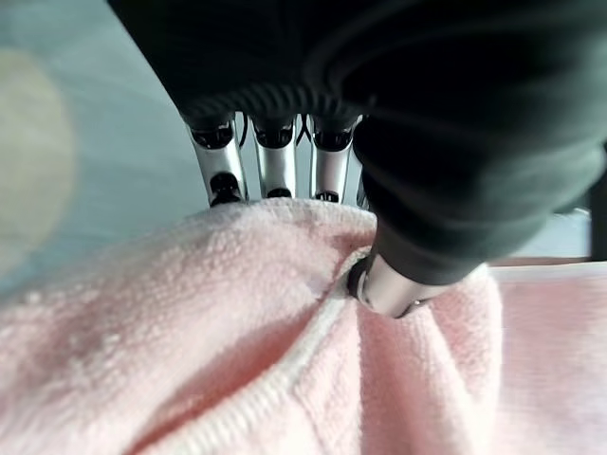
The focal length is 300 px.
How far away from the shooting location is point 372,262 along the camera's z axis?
110 mm

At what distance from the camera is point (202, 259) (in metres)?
0.129

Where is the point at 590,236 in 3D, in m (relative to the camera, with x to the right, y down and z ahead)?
(0.252, -0.007, 0.266)

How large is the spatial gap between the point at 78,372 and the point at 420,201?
0.124m

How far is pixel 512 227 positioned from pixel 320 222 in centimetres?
9.5

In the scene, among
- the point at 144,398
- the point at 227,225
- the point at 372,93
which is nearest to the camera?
the point at 372,93

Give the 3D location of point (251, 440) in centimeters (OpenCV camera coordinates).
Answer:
(-2.3, 7.6, 11.6)

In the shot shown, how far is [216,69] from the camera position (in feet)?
0.231

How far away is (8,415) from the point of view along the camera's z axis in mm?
97

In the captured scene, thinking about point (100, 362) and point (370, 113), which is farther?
point (100, 362)

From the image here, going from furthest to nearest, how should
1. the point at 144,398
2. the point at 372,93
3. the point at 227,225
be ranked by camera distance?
1. the point at 227,225
2. the point at 144,398
3. the point at 372,93

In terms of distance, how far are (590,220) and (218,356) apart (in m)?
0.331

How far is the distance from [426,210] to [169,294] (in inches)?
4.05

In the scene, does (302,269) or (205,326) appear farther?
(302,269)

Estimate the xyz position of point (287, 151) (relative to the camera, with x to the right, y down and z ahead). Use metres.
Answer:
(-0.012, -0.050, 0.158)

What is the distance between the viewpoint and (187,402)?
0.373 feet

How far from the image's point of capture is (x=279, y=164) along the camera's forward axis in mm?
162

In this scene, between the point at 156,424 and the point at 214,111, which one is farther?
the point at 156,424

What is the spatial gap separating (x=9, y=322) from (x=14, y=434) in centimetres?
4.0

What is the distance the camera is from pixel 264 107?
79mm

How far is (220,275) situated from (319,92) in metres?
0.089

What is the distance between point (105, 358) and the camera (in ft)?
0.349

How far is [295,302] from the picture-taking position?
0.138 metres
